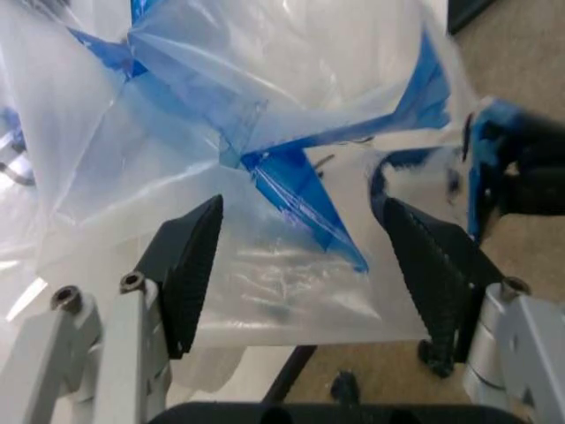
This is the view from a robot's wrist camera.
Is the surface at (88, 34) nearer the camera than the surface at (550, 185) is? nope
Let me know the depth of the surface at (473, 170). roughly 12.4 centimeters
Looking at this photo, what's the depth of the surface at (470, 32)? roughly 80.6 centimeters
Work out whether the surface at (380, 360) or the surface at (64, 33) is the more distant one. the surface at (380, 360)
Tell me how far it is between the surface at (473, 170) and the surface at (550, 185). roughly 2.5 centimeters
